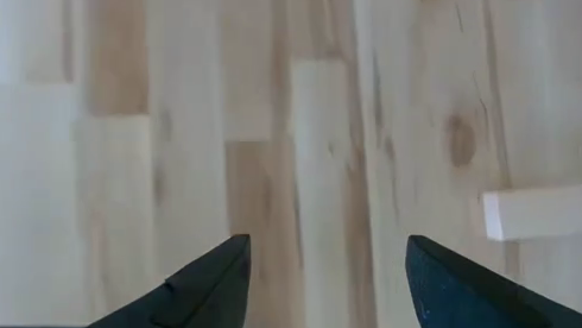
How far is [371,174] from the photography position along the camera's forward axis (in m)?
0.244

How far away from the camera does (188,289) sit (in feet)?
0.231

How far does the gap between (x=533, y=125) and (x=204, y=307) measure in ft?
0.874

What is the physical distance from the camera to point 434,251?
9.2 cm

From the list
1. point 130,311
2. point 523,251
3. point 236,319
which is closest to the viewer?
point 130,311

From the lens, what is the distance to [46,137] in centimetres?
23.3

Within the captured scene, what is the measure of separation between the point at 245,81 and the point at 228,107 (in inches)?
0.77

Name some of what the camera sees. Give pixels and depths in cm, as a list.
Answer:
- wood block (535, 212): 23.5 cm

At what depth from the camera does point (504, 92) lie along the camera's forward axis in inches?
10.12

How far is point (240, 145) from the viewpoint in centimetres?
24.0

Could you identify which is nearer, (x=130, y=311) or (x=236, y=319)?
(x=130, y=311)

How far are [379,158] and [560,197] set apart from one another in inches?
4.59

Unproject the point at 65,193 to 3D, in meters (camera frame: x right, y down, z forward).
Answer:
(-0.134, 0.018, 0.230)

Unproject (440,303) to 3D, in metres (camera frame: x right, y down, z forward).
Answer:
(0.034, 0.032, 0.085)

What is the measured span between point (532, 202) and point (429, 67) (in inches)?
4.26

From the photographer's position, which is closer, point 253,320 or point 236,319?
point 236,319

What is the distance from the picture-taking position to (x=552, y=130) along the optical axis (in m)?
0.257

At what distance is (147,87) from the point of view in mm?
240
